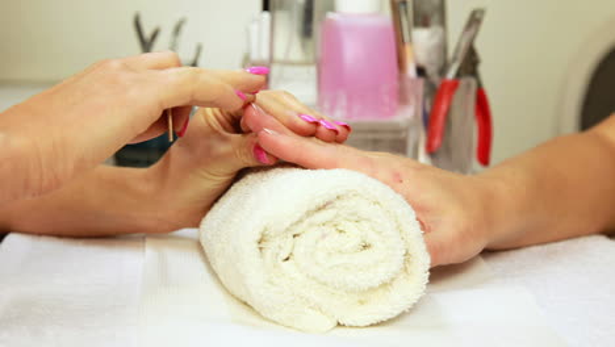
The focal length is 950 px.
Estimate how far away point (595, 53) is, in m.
1.147
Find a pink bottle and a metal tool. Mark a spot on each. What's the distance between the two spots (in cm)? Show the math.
Pink bottle: pixel (358, 67), depth ≈ 87.8 cm
Metal tool: pixel (451, 88), depth ≈ 86.0 cm
Difference across the image ≈ 8.6 cm
Depth difference = 87.8 − 86.0 = 1.8 cm
Distance = √(difference across the image² + depth difference²) = √(8.6² + 1.8²) = 8.8 cm
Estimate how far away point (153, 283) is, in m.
0.627
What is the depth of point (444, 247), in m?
0.639
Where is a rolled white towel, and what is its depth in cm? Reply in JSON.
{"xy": [316, 247], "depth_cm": 59.2}
